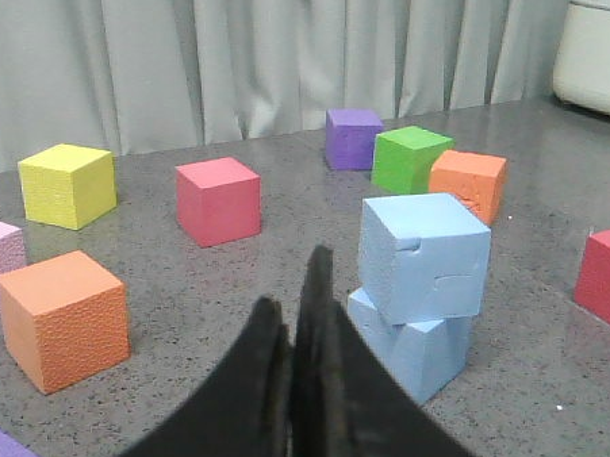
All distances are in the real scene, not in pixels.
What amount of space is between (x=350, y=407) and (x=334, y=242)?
21.65 inches

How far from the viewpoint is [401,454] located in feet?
0.237

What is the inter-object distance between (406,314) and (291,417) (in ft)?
0.994

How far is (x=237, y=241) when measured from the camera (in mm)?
625

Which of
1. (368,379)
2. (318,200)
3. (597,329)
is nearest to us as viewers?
(368,379)

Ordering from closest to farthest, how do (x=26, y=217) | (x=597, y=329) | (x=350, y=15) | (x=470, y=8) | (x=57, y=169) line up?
1. (x=597, y=329)
2. (x=57, y=169)
3. (x=26, y=217)
4. (x=350, y=15)
5. (x=470, y=8)

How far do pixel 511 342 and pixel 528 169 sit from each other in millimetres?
383

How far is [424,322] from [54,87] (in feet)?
1.762

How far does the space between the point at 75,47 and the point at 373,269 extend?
49.9 centimetres

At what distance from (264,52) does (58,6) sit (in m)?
0.257

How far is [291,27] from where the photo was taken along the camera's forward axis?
0.862 m

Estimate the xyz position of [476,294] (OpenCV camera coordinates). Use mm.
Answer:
(107, 41, 416)

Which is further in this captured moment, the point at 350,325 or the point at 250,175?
the point at 250,175

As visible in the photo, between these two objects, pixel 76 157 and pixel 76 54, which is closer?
pixel 76 157

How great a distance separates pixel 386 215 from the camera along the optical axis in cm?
41.3

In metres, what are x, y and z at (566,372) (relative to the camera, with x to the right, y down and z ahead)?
(0.180, 0.099, 0.467)

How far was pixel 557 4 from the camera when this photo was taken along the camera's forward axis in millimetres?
1087

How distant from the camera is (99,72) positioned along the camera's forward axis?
76.9 centimetres

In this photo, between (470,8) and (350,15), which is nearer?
(350,15)

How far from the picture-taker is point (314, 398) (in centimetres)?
9.7

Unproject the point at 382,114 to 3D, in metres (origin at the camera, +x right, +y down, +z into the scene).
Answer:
(0.118, -0.174, 1.003)

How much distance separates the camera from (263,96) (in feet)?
2.922

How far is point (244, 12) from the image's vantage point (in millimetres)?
835
